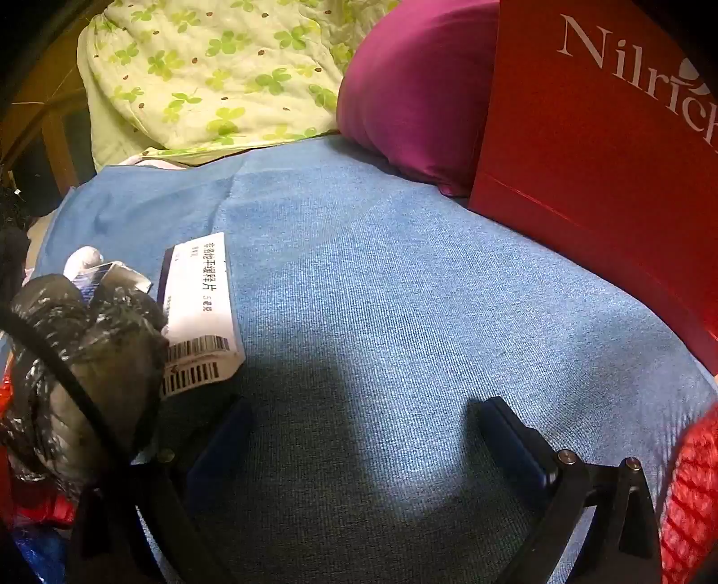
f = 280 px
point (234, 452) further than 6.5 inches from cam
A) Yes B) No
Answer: B
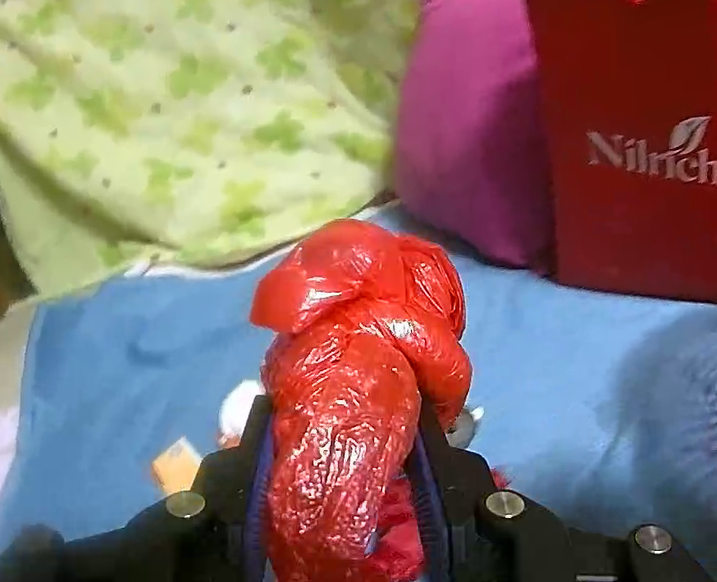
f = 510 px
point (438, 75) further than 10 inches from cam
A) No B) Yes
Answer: B
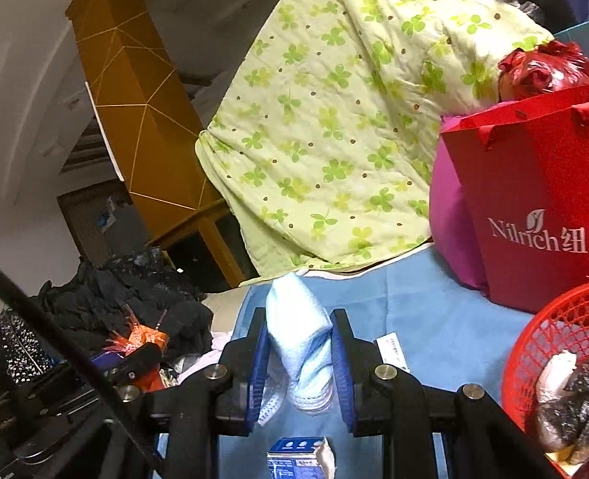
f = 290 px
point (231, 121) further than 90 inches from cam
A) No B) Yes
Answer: A
